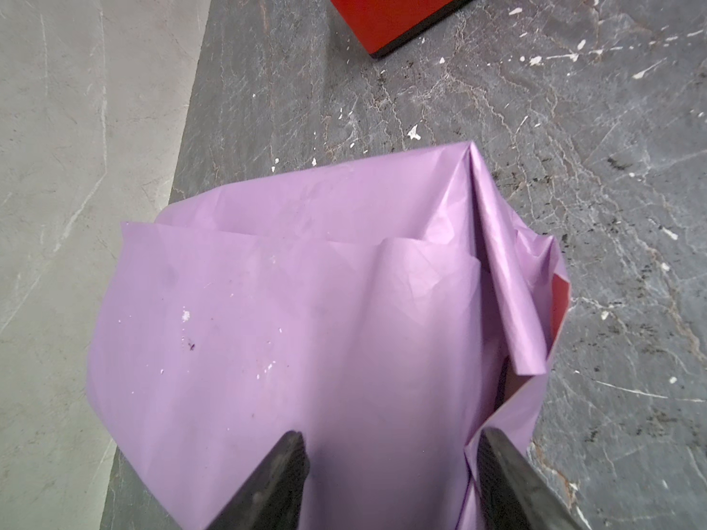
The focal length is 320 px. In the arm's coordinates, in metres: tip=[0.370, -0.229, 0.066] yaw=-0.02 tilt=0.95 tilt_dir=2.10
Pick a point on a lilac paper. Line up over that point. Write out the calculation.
Lilac paper: at (325, 301)
Going straight down, the gripper lands at: (390, 457)
Offset right in the picture ≈ -0.014 m
Offset up in the picture ≈ 0.043 m
Picture right, in the arm's axes = (cos(yaw), sin(yaw)) = (cos(-0.02), sin(-0.02)) = (1.000, -0.020)
Picture up, in the arm's axes = (-sin(yaw), cos(yaw)) = (0.020, 1.000)
Move = offset right × picture right + offset up × picture up = -0.014 × (1.000, -0.020) + 0.043 × (0.020, 1.000) = (-0.013, 0.043) m
Target = tip + move = (0.370, -0.229) + (-0.013, 0.043) = (0.357, -0.186) m
Length of the move = √((-0.013)² + 0.043²) = 0.045 m
Lined up already (within 0.02 m)? 0.045 ≥ 0.02, so no
